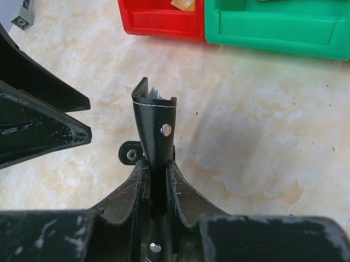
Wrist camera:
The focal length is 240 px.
From where this photo was taken, how far away is the black card holder at 154,122?
A. 0.038 metres B. 0.119 metres C. 0.022 metres D. 0.067 metres
-> B
Which is closer to the camera if you compare the spot at 71,33 and the spot at 303,196?
A. the spot at 71,33 B. the spot at 303,196
-> B
Could you work out the distance between the black card holder at 154,122 and the spot at 71,33?
A. 0.092 metres B. 0.777 metres C. 0.187 metres D. 0.381 metres
-> D
Not the pixel distance, the real one: how far is the spot at 218,183 from the spot at 339,209?
A. 0.091 metres B. 0.047 metres
-> A
How far off is the spot at 339,209 from whoever took this picture?
A. 0.826 metres B. 0.080 metres C. 0.174 metres D. 0.380 metres
-> C
Which is closer: the spot at 114,104, the spot at 244,202?
A. the spot at 244,202 B. the spot at 114,104
-> A
Checking: how far is the spot at 218,183 from my camera right now?
A. 0.111 metres B. 0.219 metres
-> B
distance the spot at 303,196 and the spot at 114,104
A. 0.236 metres B. 0.143 metres
-> A
